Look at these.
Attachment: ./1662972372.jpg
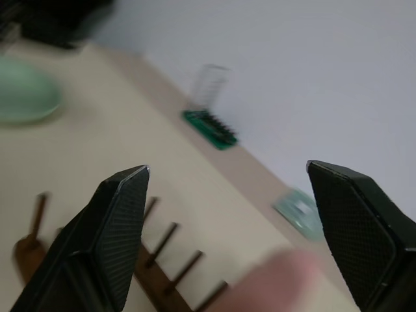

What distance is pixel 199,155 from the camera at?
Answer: 574 mm
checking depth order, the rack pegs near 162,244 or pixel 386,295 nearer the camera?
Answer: pixel 386,295
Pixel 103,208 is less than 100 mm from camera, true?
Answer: yes
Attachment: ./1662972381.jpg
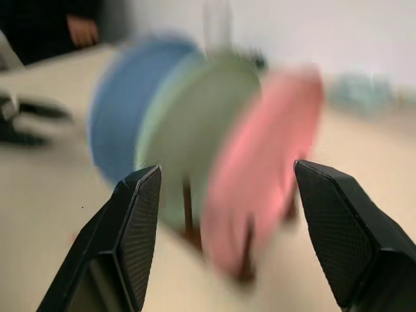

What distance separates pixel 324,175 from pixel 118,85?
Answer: 219 mm
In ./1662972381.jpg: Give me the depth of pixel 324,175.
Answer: 80 mm
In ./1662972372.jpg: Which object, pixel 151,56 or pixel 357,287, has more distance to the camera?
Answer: pixel 151,56
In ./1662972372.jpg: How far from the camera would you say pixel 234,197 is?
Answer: 504 mm
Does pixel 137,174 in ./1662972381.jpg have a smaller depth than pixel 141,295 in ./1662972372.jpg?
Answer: yes
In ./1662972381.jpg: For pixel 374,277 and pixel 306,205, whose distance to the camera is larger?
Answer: pixel 306,205
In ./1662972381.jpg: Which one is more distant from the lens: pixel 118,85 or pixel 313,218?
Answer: pixel 118,85
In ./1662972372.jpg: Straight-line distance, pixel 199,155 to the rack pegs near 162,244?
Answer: 323 mm
